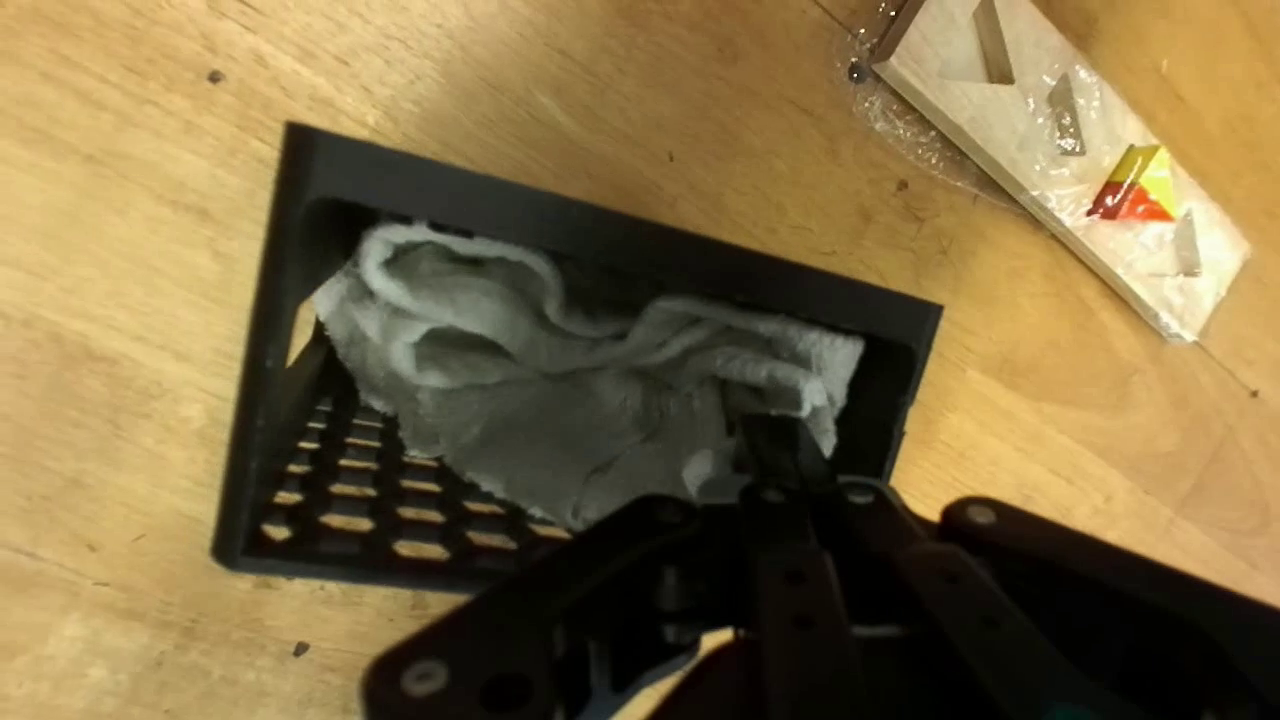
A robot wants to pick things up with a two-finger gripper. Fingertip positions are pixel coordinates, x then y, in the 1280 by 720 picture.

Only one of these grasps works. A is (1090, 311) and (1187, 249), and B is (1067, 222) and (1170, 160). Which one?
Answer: B

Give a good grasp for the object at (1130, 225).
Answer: [[1061, 232], [1178, 161]]

